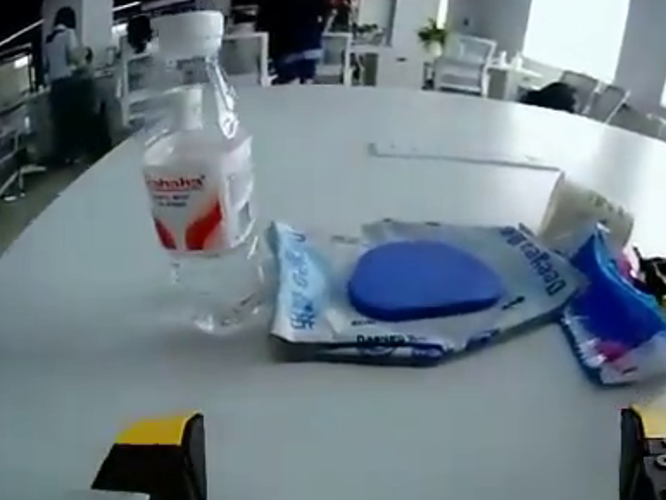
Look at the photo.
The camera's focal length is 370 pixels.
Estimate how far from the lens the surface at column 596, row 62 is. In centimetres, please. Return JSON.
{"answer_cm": 244.7}
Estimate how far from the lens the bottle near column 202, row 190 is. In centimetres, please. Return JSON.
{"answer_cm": 15.9}
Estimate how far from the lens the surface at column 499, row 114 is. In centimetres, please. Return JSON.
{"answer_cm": 78.3}
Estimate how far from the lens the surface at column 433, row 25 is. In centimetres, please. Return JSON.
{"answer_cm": 316.9}
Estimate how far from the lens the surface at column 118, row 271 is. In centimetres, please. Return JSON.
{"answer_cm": 26.9}
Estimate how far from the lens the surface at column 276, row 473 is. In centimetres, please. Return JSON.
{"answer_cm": 14.5}
